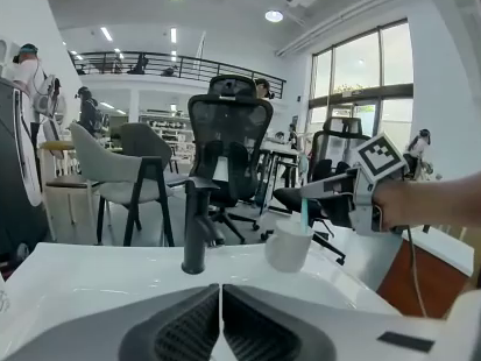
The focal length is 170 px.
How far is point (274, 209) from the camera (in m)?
2.243
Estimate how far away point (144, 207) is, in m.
1.827
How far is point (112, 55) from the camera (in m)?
4.408
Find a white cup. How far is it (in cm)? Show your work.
Pixel: (288, 247)
Edge pixels: (269, 239), (306, 252)
Span in the image = sqrt((306 - 269)**2 + (252 - 239)**2) = 39 px
Real span ~ 7.8 cm
Distance = focal length * real span / span in the image = 170 * 7.8 / 39 = 34.0 cm
